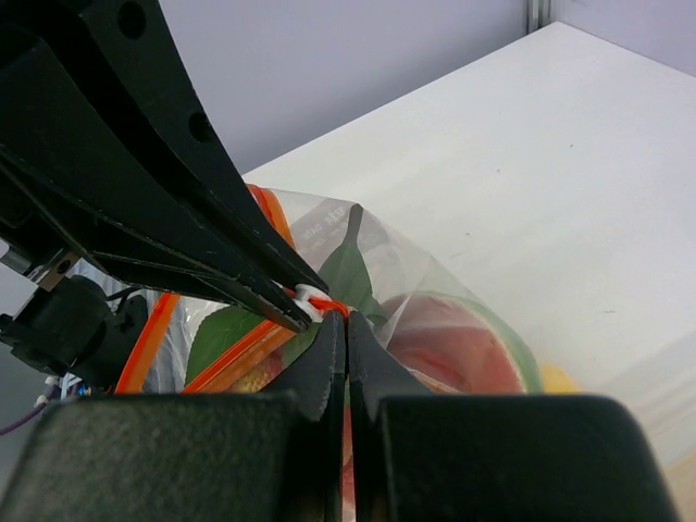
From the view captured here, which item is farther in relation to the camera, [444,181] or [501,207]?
[444,181]

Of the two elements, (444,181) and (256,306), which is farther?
(444,181)

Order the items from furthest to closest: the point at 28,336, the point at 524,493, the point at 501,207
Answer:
the point at 501,207
the point at 28,336
the point at 524,493

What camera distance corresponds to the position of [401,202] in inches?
21.20

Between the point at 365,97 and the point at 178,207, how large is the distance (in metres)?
0.652

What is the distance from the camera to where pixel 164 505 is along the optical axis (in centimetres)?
2.9

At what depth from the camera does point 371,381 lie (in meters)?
0.086

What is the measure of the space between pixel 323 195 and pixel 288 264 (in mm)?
445

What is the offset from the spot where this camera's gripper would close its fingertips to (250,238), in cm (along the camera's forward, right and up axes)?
(-0.4, -3.3, 2.9)

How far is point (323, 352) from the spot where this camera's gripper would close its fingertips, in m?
0.047

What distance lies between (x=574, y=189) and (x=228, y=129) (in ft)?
1.641

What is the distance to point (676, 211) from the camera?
420 mm

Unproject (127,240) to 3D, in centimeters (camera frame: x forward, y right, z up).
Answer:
(13.8, -7.3, 0.8)

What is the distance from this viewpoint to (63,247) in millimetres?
147

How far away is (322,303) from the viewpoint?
159 millimetres

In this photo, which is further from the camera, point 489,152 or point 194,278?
point 489,152

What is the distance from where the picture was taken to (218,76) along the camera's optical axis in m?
0.610

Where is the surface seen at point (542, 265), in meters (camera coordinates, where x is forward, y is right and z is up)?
(0.427, 0.191, 0.000)

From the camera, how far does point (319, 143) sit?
672 mm

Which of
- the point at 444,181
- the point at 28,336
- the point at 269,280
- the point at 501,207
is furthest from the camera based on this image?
the point at 444,181

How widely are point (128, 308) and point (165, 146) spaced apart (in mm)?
484

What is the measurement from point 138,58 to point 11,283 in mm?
703

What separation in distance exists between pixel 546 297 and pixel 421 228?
160 mm

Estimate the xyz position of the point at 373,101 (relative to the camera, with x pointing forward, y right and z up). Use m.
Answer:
(0.724, 0.036, 0.279)

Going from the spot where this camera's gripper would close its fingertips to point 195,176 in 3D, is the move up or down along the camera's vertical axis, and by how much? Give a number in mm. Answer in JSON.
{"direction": "up", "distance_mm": 46}

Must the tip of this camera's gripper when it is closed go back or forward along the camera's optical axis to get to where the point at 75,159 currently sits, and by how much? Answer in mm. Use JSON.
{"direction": "back", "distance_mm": 51}

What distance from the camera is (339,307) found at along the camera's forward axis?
155 millimetres
